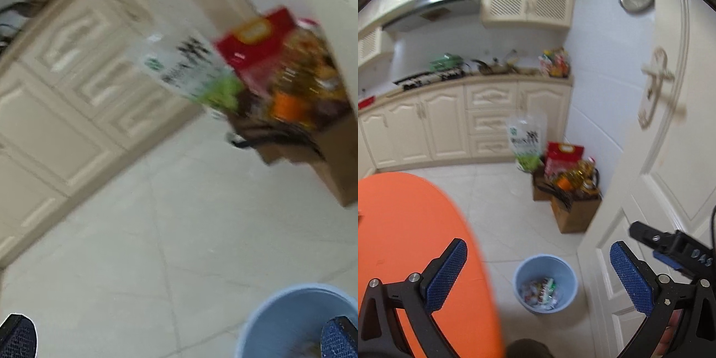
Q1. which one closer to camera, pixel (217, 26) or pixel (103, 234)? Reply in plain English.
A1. Pixel (217, 26), by the look of it.

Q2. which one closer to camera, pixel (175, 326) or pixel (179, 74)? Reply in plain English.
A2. Pixel (175, 326), by the look of it.

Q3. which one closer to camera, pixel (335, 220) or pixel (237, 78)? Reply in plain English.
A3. Pixel (335, 220), by the look of it.

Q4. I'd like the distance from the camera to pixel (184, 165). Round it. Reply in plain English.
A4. Pixel (184, 165) sits about 5 ft away.

